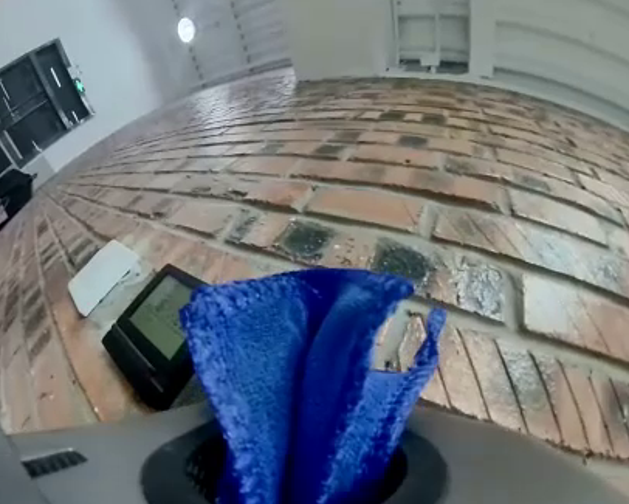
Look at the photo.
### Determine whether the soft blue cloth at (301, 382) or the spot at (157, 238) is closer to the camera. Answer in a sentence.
Between the soft blue cloth at (301, 382) and the spot at (157, 238), the lens is nearest to the soft blue cloth at (301, 382).

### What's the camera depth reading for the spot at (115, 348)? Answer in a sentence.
The spot at (115, 348) lies at roughly 135 mm from the camera.

